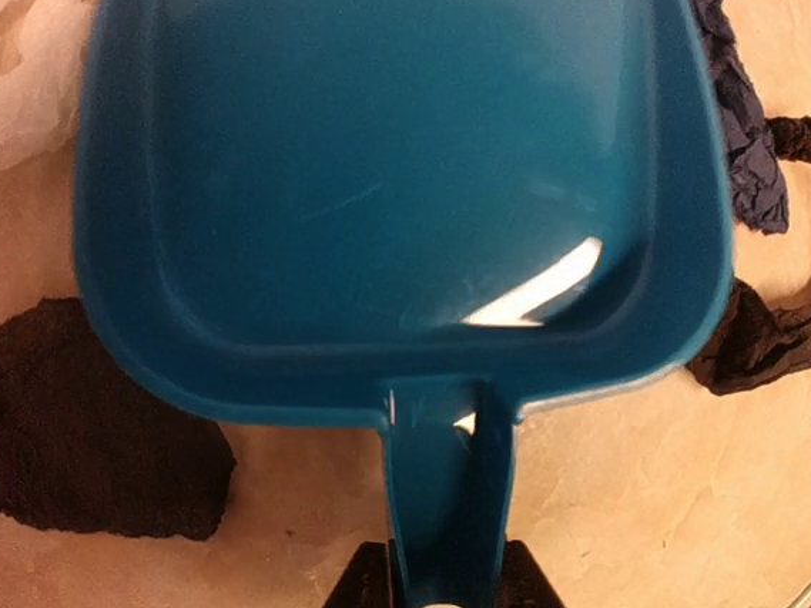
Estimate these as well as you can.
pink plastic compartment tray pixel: Pink plastic compartment tray not found.
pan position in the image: <392, 168>
